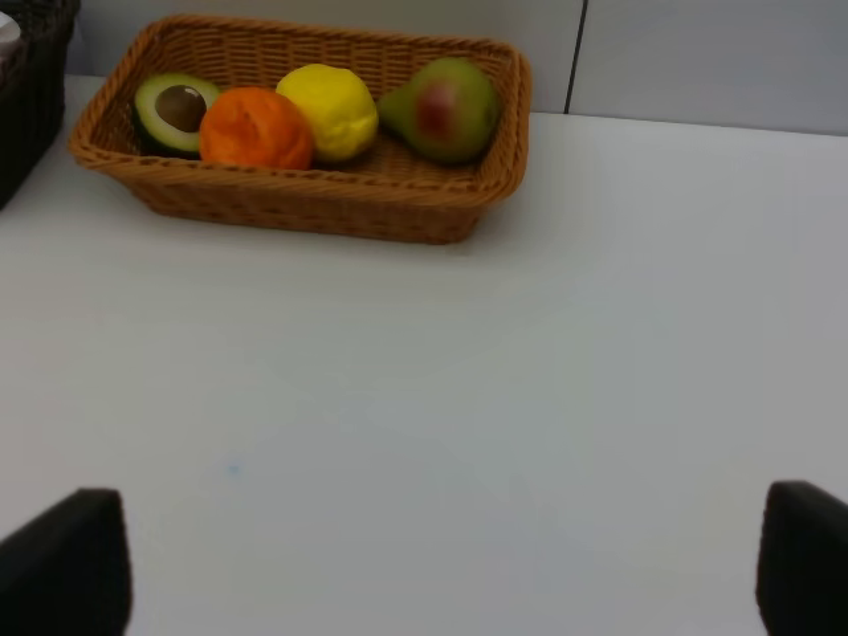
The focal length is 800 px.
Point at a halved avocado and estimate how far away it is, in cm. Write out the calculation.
Position in the image: (175, 111)
Opposite edges: (132, 102), (199, 124)
Span in pixels = sqrt((199 - 132)**2 + (124 - 102)**2) = 71 px
Actual span ~ 4.7 cm
Distance from the camera = focal length * actual span / span in pixels = 800 * 4.7 / 71 = 53.0 cm
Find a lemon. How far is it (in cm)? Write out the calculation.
Position in the image: (327, 111)
Opposite edges: (308, 65), (359, 154)
Span in pixels = sqrt((359 - 308)**2 + (154 - 65)**2) = 103 px
Actual span ~ 7.0 cm
Distance from the camera = focal length * actual span / span in pixels = 800 * 7.0 / 103 = 54.4 cm
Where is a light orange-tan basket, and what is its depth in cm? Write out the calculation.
Position in the image: (318, 211)
Opposite edges: (85, 110), (527, 147)
Span in pixels = sqrt((527 - 85)**2 + (147 - 110)**2) = 444 px
Actual span ~ 28.6 cm
Distance from the camera = focal length * actual span / span in pixels = 800 * 28.6 / 444 = 51.5 cm
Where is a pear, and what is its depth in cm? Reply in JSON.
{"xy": [440, 109], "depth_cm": 54.4}
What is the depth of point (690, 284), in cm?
51.0
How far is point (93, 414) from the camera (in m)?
0.432
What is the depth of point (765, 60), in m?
0.600
